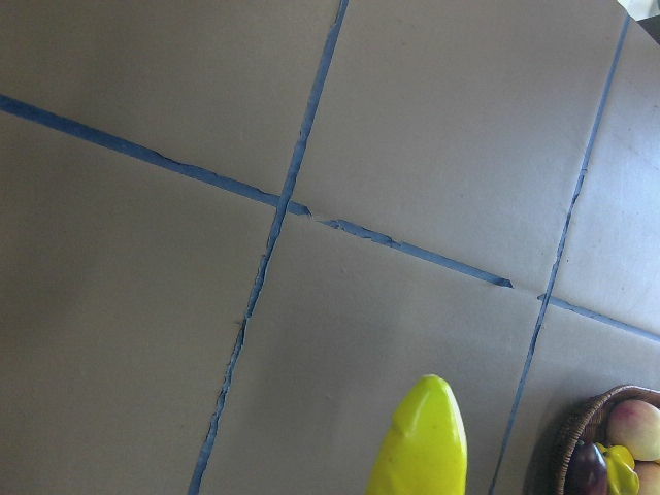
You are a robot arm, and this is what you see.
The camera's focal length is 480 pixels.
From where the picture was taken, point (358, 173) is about 45.6 centimetres away.
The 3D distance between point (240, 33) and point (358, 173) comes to 15.8 centimetres.
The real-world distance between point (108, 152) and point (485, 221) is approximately 39.6 centimetres.
